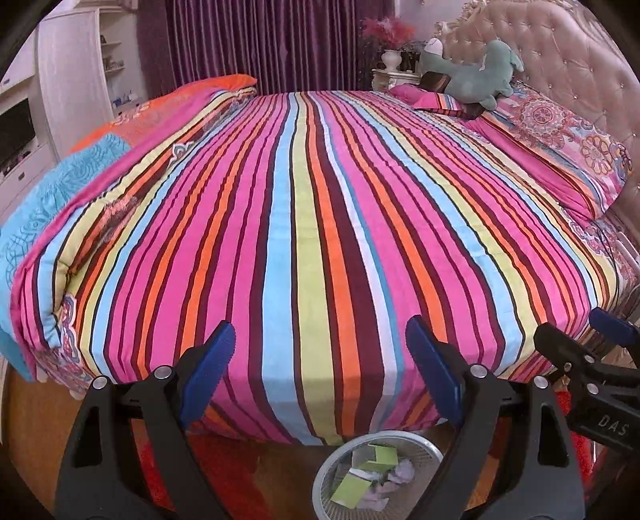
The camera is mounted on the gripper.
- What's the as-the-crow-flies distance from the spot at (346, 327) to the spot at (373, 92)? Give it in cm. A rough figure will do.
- 159 centimetres.
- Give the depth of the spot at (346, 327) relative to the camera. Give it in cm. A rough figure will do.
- 24 centimetres.
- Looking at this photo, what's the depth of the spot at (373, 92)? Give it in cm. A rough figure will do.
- 129 centimetres.
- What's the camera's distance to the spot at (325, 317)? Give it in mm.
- 246 millimetres.
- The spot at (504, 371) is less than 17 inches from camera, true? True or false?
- True.
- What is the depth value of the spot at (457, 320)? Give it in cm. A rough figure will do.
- 23 centimetres.
